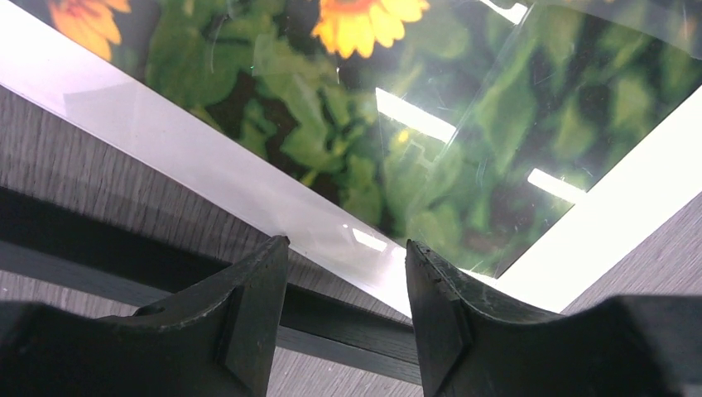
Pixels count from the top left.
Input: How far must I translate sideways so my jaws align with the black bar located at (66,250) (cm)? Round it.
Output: Roughly 10 centimeters to the left for the black bar located at (66,250).
